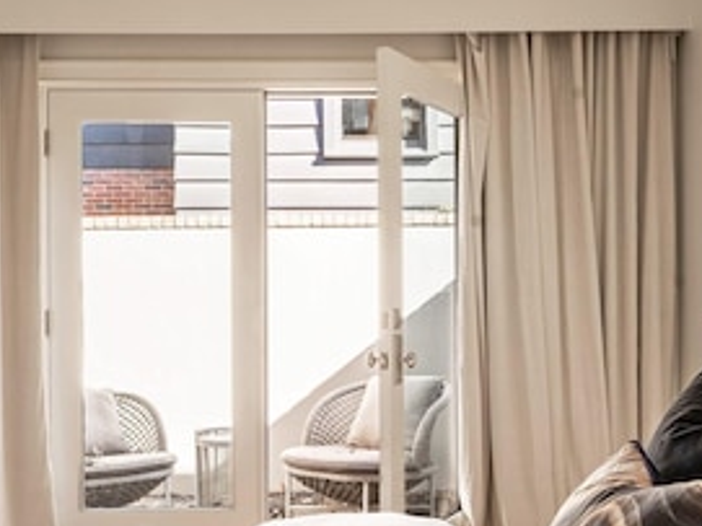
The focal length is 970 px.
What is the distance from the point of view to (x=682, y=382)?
4119 mm

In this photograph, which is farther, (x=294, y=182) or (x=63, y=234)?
(x=294, y=182)

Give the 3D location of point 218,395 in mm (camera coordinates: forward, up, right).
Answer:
(4218, -577, -573)

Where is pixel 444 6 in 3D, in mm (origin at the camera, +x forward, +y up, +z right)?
(4052, 1056, 387)

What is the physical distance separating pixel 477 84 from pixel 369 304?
6.29ft

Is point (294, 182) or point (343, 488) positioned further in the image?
point (294, 182)

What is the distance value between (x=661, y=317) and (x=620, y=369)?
0.92 ft

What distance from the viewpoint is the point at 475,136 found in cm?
407

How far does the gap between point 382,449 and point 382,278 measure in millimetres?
638

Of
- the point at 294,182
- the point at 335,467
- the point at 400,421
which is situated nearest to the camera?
the point at 400,421

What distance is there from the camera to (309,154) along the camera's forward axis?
5383 millimetres

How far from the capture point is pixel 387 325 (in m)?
3.61

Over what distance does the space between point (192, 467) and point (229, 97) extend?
63.6 inches

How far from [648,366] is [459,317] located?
2.70 feet

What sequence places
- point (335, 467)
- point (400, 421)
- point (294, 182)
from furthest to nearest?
point (294, 182)
point (335, 467)
point (400, 421)

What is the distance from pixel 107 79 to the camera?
166 inches

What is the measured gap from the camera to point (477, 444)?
13.2ft

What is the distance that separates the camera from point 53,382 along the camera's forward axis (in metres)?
4.19

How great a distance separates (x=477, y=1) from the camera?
4051 millimetres

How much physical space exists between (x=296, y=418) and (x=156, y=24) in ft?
8.35

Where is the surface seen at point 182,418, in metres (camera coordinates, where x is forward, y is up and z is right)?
(4.22, -0.68, -0.73)

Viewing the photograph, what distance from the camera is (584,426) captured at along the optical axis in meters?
4.00

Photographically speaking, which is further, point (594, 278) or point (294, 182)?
point (294, 182)
